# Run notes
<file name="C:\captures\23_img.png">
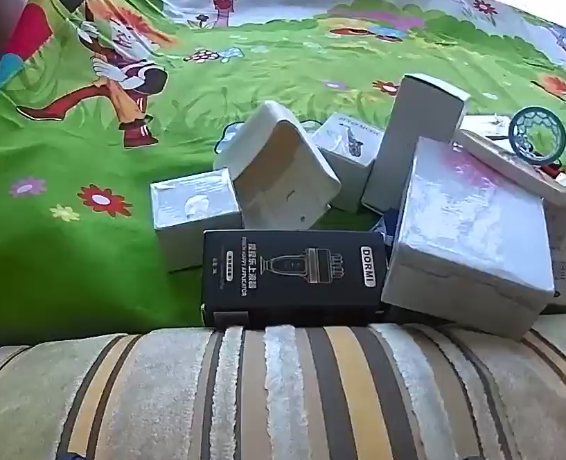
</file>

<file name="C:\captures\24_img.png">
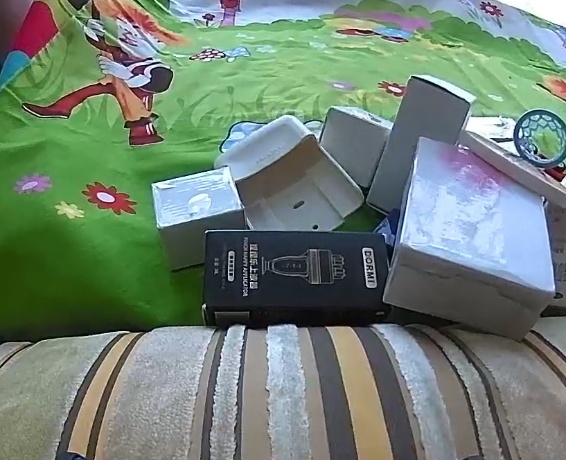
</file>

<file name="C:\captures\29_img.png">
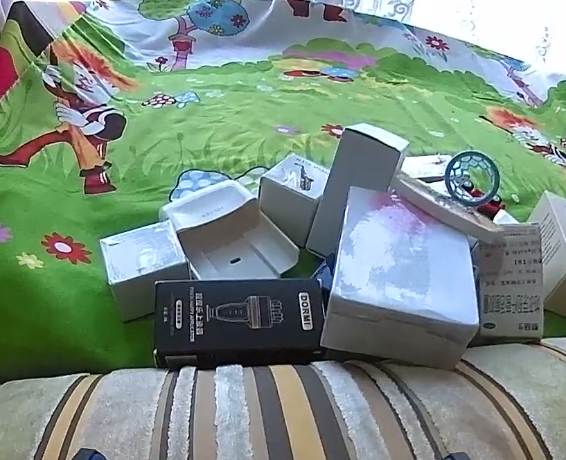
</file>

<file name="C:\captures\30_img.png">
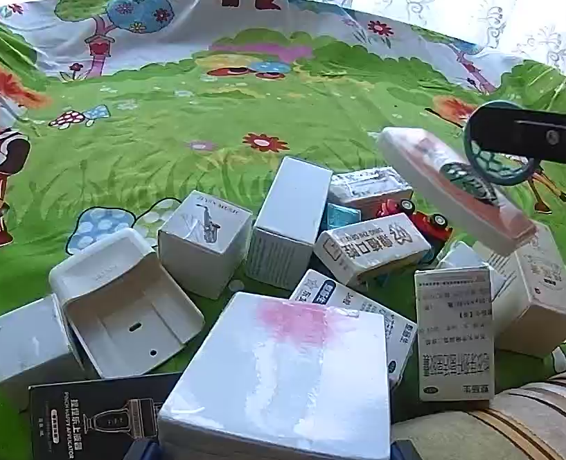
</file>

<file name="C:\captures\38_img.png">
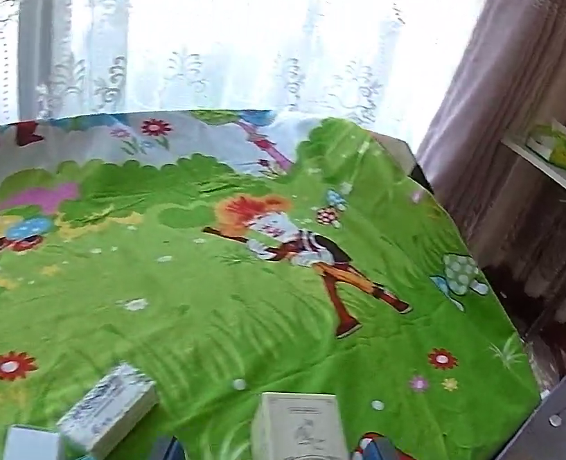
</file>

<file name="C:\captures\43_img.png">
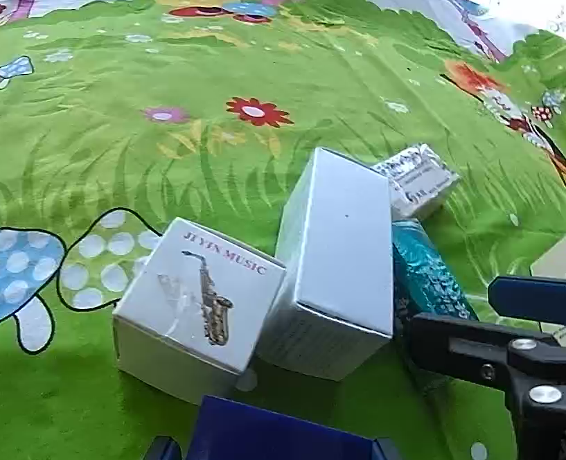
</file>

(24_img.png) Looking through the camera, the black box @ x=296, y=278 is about 7.2 inches away.
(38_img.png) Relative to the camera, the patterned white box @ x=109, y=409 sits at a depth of 9.9 inches.
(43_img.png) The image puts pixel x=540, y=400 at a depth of 2.7 inches.
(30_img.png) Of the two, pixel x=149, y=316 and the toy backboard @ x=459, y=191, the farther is pixel x=149, y=316.
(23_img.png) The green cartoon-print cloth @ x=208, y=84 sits 15.2 inches from the camera.
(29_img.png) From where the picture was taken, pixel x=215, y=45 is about 24.2 inches away.
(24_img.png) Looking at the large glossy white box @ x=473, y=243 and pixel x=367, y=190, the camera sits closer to the large glossy white box @ x=473, y=243.
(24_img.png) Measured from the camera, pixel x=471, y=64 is 19.5 inches away.
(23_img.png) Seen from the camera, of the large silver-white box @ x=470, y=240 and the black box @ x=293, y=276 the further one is the black box.
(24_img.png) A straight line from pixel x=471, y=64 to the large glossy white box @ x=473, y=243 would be 17.6 inches long.
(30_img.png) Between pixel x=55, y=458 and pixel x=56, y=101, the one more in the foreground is pixel x=55, y=458.
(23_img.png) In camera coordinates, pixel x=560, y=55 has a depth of 23.6 inches.
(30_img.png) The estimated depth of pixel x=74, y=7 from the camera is 20.6 inches.
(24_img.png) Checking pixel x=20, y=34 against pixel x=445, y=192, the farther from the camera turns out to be pixel x=20, y=34.
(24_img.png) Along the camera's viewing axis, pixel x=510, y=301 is 5.8 inches out.
